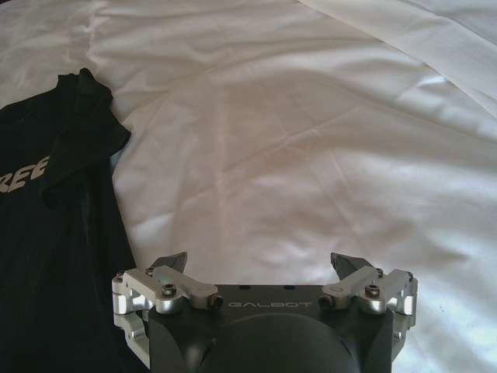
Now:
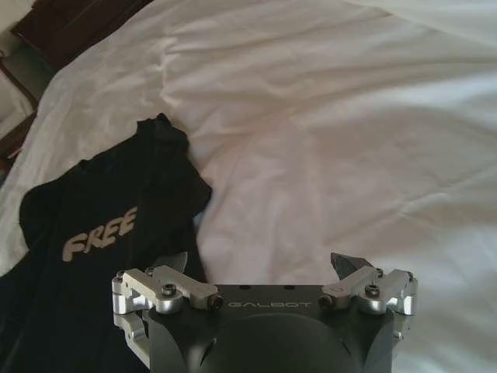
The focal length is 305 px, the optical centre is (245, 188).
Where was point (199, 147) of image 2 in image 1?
[123, 101]
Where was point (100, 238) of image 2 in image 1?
[8, 183]
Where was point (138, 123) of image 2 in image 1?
[59, 77]
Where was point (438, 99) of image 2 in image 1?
[322, 66]
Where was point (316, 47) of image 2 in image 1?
[237, 22]
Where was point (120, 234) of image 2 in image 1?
[32, 178]
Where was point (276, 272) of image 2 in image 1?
[182, 197]
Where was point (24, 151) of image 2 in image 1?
out of view
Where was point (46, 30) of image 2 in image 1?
out of view
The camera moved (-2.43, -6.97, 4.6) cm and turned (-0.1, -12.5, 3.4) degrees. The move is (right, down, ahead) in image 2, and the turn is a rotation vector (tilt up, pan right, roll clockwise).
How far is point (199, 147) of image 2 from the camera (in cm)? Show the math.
In image 1: (123, 101)
Lens distortion: small
Corrected for the turn = (123, 101) rotated by (0.1, 12.5, -3.4) degrees = (190, 111)
Disparity in y = 111 - 147 = -36 px
Pixels from centre = 111 - 188 = -77 px
Depth = (focal length * move down - pixels from centre * move ahead) / disparity = (305 * (-6.97) - (-77) * 4.6) / (-36) = (-2125.85 - (-354.2)) / (-36) = -1771.65 / (-36) = 49.2 cm
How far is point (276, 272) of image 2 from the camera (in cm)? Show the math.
In image 1: (182, 197)
Lens distortion: small
Corrected for the turn = (182, 197) rotated by (0.1, 12.5, -3.4) degrees = (250, 198)
Disparity in y = 198 - 272 = -74 px
Pixels from centre = 198 - 188 = 10 px
Depth = (focal length * move down - pixels from centre * move ahead) / disparity = (305 * (-6.97) - 10 * 4.6) / (-74) = (-2125.85 - 46) / (-74) = -2171.85 / (-74) = 29.3 cm
